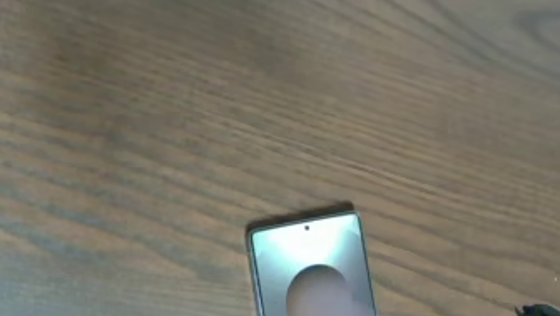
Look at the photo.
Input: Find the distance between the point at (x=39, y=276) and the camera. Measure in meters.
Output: Depth: 0.280 m.
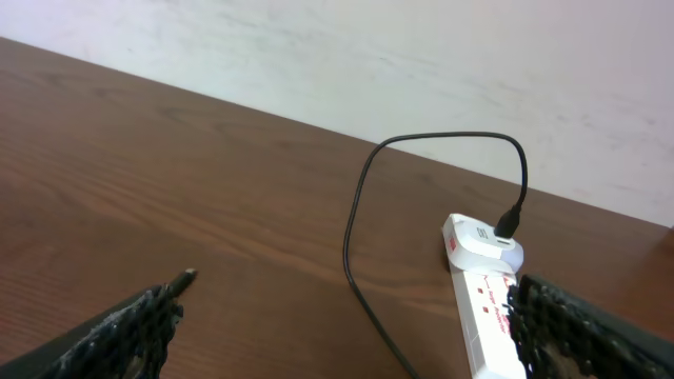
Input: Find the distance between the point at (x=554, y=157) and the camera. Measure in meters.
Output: Depth: 0.580 m.
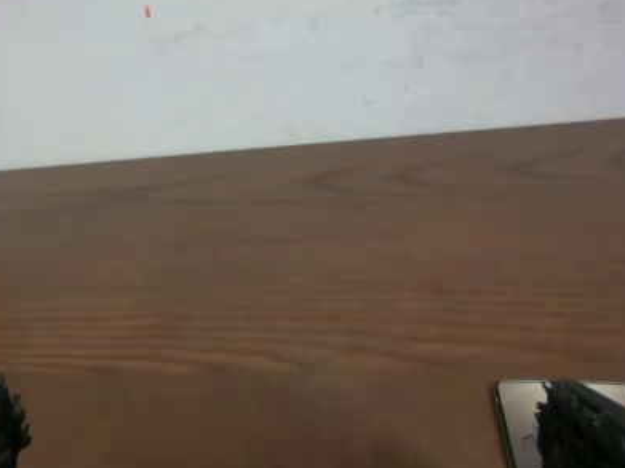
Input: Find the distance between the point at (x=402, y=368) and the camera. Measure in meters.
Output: Depth: 0.313 m.
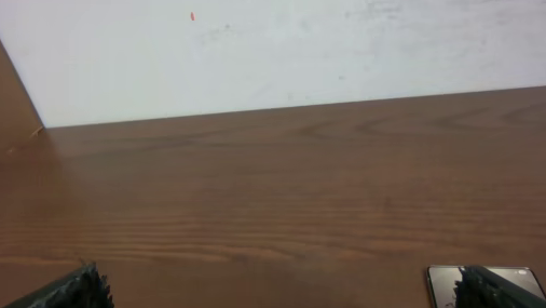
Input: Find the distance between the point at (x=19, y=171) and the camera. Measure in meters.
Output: Depth: 0.533 m.
